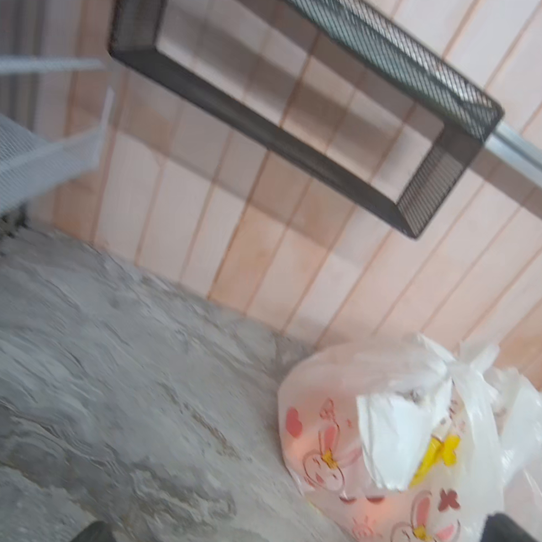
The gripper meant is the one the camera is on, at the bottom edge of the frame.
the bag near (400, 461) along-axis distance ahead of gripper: 14.3 centimetres.
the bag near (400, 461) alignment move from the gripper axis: Right 7.5 centimetres / down 12.5 centimetres.
